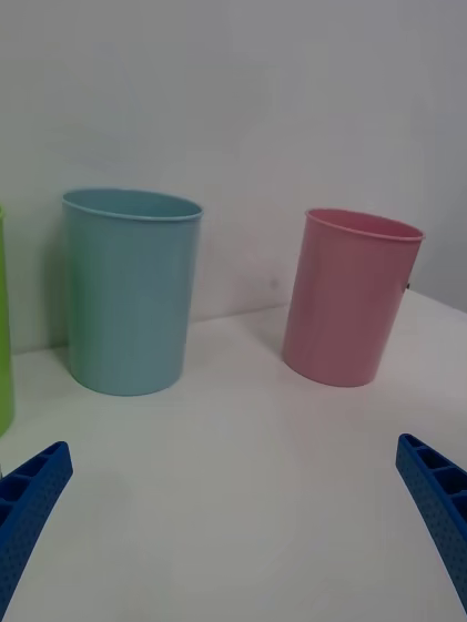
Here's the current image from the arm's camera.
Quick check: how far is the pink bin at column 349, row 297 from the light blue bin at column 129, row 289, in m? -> 0.281 metres
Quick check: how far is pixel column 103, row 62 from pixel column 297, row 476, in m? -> 0.510 metres
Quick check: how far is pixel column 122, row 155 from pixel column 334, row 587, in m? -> 0.527 metres
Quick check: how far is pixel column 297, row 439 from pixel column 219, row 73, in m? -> 0.488 metres
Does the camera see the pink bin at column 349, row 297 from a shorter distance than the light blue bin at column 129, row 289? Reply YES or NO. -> NO
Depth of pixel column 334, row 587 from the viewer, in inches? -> 12.9 inches
